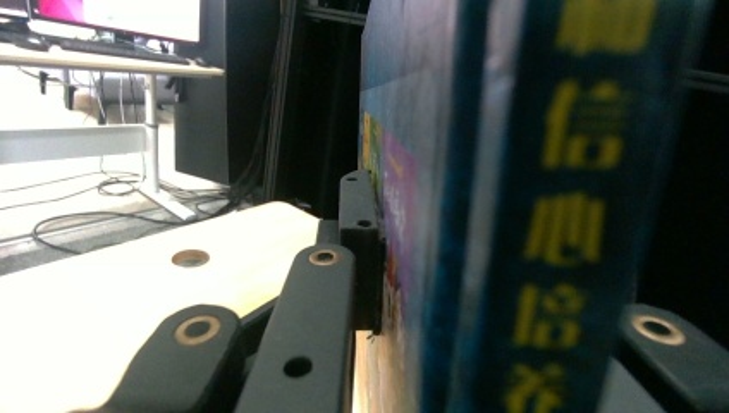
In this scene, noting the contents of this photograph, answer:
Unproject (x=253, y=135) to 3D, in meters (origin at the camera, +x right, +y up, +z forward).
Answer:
(-0.513, 0.332, 1.751)

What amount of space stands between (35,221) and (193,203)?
0.63m

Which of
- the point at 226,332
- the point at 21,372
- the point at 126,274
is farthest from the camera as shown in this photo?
the point at 126,274

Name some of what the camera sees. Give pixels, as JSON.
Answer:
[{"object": "book", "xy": [516, 172]}]

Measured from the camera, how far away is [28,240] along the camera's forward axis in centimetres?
140.6

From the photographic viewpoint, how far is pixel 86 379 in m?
0.32

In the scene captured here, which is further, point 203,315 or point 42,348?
point 42,348

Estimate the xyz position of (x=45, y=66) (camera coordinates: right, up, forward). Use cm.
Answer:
(-97.4, 42.8, 113.4)

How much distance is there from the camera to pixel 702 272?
111.8cm

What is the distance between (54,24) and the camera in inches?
57.38

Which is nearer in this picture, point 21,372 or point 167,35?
point 21,372

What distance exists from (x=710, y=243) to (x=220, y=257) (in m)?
1.34

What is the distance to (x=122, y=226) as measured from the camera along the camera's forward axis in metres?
1.63

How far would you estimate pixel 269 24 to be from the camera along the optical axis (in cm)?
152.4

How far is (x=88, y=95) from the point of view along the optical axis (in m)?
2.85

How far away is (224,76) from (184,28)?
11.84 inches

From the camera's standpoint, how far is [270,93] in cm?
160.7

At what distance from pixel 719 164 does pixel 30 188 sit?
2685 millimetres
